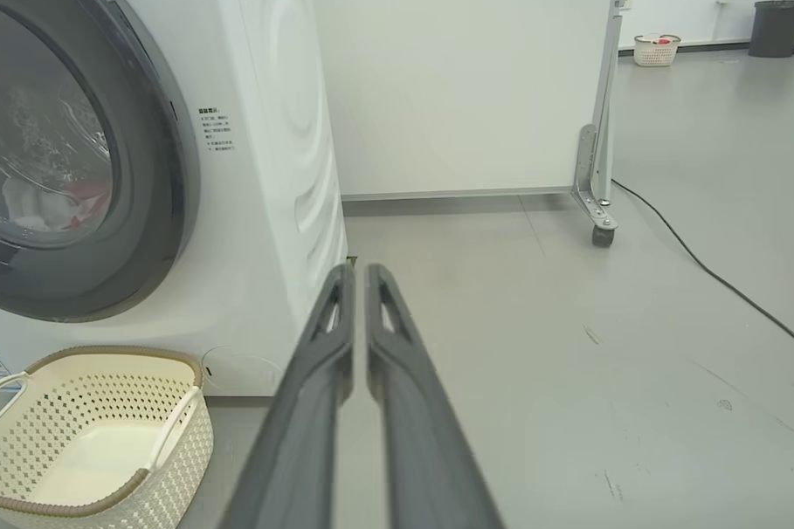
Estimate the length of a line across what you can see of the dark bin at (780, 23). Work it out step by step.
Real span ≈ 28.1 cm
Edge pixels: (776, 56), (783, 0)
Span in pixels = √((783 − 776)² + (56 − 0)²) = 56 px
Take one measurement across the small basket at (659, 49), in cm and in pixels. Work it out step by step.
Real span ≈ 24.1 cm
Edge pixels: (634, 51), (677, 49)
Span in pixels = √((677 − 634)² + (51 − 49)²) = 43 px
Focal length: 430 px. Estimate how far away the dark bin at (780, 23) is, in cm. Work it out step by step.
Distance from the camera = focal length × real span / span in pixels = 430 × 28.1 / 56 = 215.8 cm
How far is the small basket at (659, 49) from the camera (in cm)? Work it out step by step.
Distance from the camera = focal length × real span / span in pixels = 430 × 24.1 / 43 = 241.0 cm
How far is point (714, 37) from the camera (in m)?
2.554
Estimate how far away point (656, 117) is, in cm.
170.8
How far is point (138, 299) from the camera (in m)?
0.538
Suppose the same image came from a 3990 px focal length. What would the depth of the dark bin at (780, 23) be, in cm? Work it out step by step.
Distance from the camera = focal length × real span / span in pixels = 3990 × 28.1 / 56 = 2002.1 cm
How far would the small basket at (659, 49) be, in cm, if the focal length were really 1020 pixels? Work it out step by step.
Distance from the camera = focal length × real span / span in pixels = 1020 × 24.1 / 43 = 571.7 cm
